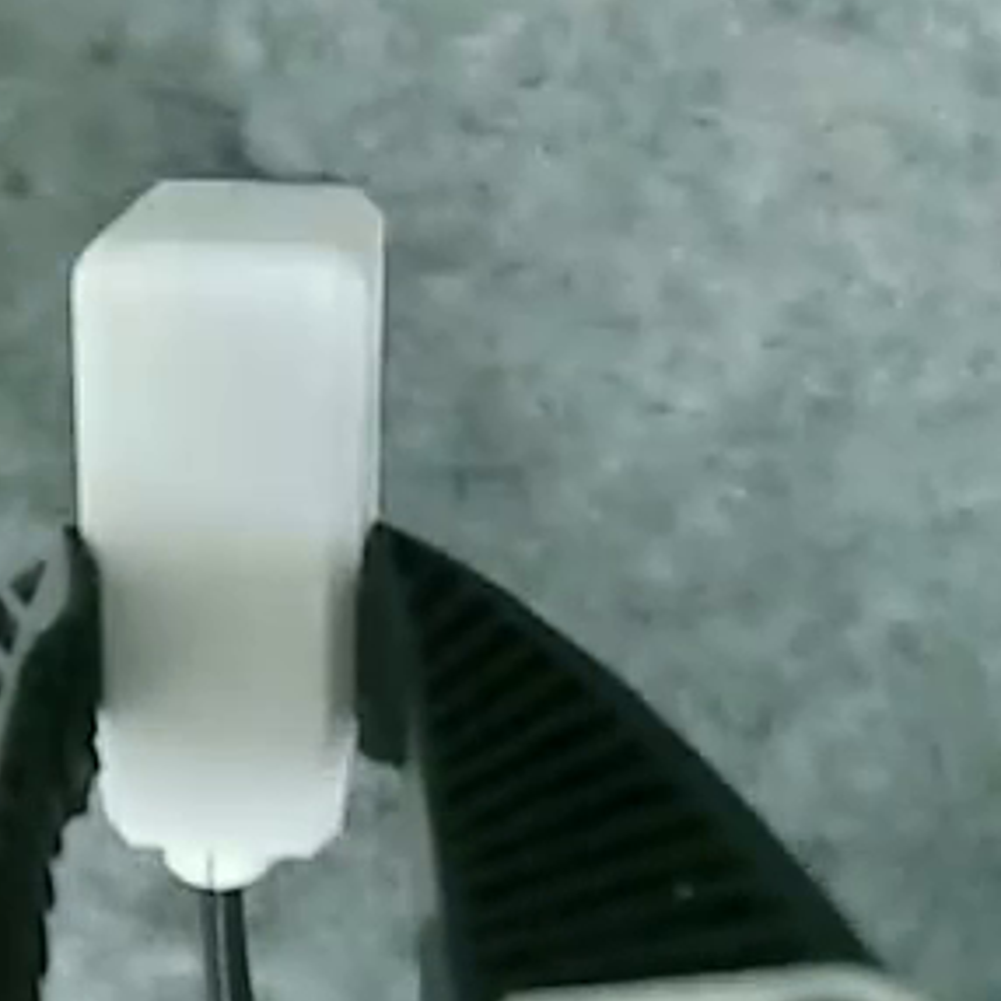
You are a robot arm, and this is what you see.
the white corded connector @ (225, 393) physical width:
22 mm
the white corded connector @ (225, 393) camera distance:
115 mm
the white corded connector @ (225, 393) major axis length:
57 mm
